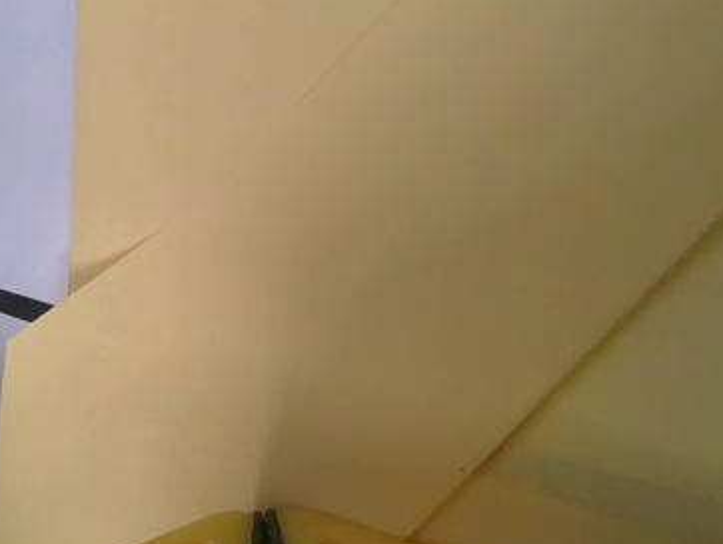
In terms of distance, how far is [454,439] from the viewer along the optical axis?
76mm

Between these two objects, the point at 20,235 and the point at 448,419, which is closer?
the point at 448,419

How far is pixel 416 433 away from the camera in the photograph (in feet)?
0.257

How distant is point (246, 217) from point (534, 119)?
3.2cm

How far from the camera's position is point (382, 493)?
82 millimetres

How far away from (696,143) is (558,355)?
20 millimetres

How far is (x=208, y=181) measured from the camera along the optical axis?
8.6 cm

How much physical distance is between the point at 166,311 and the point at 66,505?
44 mm

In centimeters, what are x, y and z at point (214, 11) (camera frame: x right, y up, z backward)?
(-1.5, 2.7, -8.0)

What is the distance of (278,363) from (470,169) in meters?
0.031

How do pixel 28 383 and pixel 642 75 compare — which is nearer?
pixel 642 75

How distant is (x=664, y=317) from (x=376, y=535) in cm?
3.7

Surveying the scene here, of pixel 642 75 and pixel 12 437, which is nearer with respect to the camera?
pixel 642 75

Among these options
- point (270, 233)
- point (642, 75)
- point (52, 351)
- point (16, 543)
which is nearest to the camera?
point (642, 75)

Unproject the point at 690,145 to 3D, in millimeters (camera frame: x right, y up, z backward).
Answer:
(23, 9, -60)

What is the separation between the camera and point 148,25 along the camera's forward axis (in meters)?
0.086

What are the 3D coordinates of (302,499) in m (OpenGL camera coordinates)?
(-0.007, -0.025, -0.089)

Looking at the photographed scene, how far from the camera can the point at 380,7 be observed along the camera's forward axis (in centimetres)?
7.0

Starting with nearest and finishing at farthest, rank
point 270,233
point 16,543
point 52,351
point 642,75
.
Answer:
point 642,75
point 270,233
point 52,351
point 16,543

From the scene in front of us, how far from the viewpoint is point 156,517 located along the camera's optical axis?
0.104 meters

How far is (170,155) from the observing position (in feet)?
0.288

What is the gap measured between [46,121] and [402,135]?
5.4 centimetres

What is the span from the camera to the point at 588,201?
0.064 m
